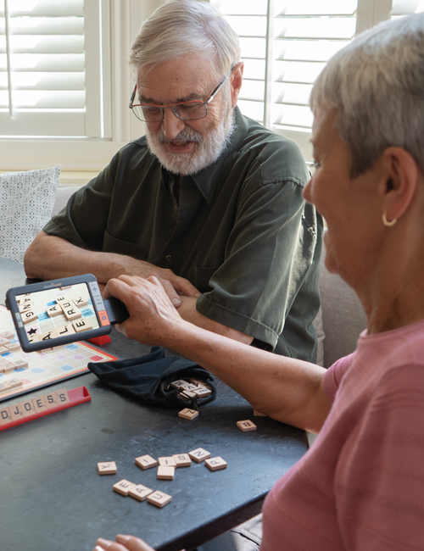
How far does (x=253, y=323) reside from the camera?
1.22 meters

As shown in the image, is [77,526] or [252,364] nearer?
[77,526]

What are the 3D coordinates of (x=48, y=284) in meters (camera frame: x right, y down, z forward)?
(-0.29, 0.02, 1.02)

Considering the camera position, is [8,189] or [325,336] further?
[8,189]

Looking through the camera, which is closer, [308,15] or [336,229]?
[336,229]

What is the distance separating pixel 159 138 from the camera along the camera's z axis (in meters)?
1.57

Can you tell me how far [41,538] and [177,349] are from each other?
1.54ft

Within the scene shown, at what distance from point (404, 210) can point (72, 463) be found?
0.58 meters

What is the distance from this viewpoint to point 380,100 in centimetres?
53

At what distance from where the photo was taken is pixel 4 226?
2.63m

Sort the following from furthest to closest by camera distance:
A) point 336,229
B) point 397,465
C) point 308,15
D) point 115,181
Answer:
point 308,15 > point 115,181 > point 336,229 > point 397,465

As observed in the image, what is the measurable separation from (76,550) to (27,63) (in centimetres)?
268

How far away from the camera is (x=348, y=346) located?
186 centimetres

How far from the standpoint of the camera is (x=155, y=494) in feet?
2.44

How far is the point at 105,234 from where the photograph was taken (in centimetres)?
179

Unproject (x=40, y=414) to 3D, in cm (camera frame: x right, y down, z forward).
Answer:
(-29, 23, 94)

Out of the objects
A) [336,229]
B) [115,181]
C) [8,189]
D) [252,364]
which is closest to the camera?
[336,229]

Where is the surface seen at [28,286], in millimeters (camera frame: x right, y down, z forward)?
(-329, 19, 1010)

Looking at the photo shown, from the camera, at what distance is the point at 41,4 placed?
2744 millimetres

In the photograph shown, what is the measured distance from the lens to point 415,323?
565mm

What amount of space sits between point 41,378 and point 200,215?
0.67 metres

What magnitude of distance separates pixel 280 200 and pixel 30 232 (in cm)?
161

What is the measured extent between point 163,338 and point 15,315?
0.90ft
